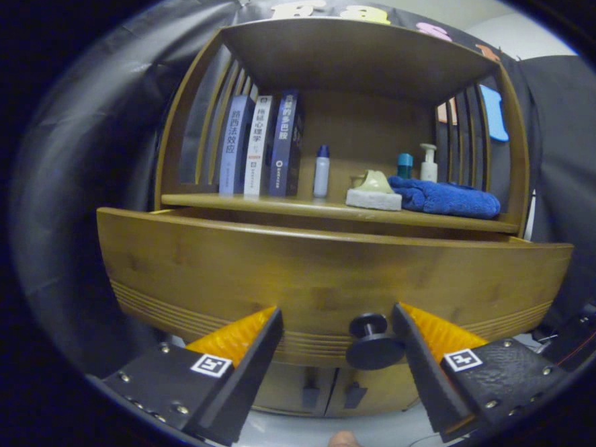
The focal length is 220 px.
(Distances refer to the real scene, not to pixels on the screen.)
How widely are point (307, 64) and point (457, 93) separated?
392 millimetres

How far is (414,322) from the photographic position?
110 millimetres

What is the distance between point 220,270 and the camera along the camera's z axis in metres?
0.151

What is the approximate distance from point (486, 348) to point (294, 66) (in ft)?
2.050

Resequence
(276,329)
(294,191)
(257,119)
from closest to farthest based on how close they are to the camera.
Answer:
(276,329), (257,119), (294,191)

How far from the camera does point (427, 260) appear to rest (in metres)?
0.130

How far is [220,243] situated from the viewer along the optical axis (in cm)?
14.7

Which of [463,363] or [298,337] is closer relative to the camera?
[463,363]

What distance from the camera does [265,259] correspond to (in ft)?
0.474

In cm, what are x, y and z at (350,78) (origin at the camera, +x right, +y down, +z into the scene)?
(11.4, -43.1, 43.7)

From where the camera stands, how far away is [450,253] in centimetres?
12.7

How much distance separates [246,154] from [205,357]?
1.542 feet

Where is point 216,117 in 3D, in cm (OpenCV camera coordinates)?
(-18.5, -25.4, 39.8)

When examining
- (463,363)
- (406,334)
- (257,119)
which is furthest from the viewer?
(257,119)

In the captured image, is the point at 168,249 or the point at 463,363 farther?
the point at 168,249

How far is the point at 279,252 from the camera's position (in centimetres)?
14.2

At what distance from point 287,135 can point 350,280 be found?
1.314ft

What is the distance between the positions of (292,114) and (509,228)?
484mm

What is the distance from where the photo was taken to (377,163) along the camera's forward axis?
56.3 cm

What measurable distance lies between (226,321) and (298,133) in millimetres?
506

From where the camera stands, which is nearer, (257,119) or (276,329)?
(276,329)

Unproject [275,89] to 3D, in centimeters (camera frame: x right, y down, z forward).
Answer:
(-8.6, -45.6, 54.0)

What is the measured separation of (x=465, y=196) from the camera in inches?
10.82
